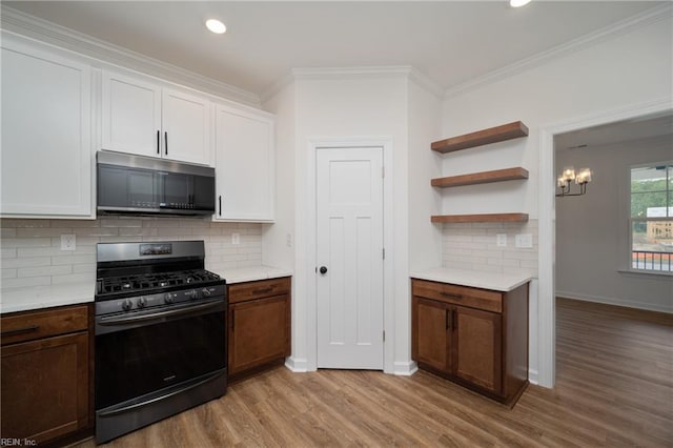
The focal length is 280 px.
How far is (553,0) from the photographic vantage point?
189cm

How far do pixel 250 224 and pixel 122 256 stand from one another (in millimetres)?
1175

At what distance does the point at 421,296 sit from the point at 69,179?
9.42 feet

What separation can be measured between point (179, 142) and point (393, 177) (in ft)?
6.29

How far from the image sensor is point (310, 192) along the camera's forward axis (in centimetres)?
268

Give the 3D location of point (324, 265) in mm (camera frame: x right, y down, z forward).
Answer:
(-116, 400, 2691)

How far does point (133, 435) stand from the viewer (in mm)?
1839

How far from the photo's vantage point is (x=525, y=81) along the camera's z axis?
259 cm

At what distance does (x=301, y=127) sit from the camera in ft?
8.88

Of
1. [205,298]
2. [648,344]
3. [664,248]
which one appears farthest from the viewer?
[664,248]

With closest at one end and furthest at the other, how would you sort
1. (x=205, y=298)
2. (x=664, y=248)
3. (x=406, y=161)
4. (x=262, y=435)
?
(x=262, y=435) → (x=205, y=298) → (x=406, y=161) → (x=664, y=248)

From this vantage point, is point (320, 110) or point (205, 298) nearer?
point (205, 298)

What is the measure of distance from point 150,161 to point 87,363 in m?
1.45

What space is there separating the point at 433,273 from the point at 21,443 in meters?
2.99

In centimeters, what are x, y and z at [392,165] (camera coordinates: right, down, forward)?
(53, -55, 264)

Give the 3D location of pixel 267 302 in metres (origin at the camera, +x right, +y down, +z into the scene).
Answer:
(-0.64, 0.72, 2.58)

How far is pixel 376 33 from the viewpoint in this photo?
2.17 meters

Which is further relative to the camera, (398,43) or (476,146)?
(476,146)

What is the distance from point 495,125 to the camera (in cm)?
276

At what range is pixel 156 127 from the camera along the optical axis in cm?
226

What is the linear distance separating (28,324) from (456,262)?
131 inches

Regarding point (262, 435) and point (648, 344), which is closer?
point (262, 435)

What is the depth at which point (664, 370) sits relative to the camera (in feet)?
8.66
